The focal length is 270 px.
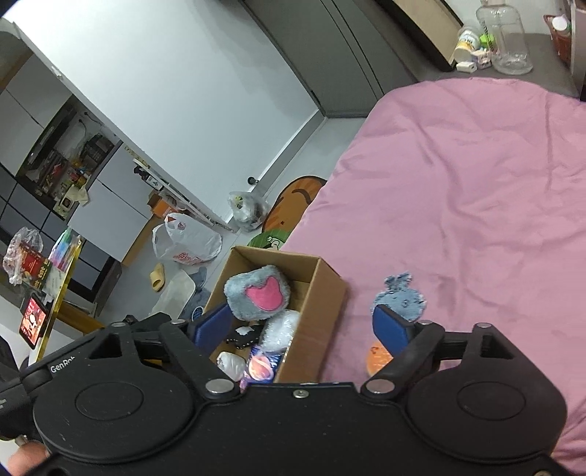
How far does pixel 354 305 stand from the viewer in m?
0.348

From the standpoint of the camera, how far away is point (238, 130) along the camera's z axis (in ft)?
4.205

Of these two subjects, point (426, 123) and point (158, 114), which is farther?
point (158, 114)

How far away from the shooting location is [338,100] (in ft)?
4.635

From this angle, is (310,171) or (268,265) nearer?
(268,265)

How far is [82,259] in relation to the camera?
2.138 metres

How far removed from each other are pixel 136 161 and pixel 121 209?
0.965m

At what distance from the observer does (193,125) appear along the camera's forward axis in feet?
3.692

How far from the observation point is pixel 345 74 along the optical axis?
120.0 cm

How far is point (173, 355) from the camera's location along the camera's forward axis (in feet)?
0.223

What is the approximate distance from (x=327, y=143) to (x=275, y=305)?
50.18 inches

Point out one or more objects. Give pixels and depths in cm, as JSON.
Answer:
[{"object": "pink bed", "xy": [476, 183], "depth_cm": 32.3}, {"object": "white fluffy toy", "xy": [280, 328], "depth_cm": 33.8}, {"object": "orange soft toy", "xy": [377, 361], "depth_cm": 27.0}, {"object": "cardboard box", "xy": [326, 304], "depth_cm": 31.2}, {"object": "grey-blue flat plush", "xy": [401, 298], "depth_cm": 30.3}]

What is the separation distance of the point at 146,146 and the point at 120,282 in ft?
5.480

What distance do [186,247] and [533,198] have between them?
52.37 inches

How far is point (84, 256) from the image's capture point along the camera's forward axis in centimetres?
215.1

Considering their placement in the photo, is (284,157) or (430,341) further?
(284,157)

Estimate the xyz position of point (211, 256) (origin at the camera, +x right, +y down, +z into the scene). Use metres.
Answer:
(-0.471, 0.079, 1.380)

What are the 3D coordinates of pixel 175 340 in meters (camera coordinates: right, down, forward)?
(-0.040, 0.031, 0.076)
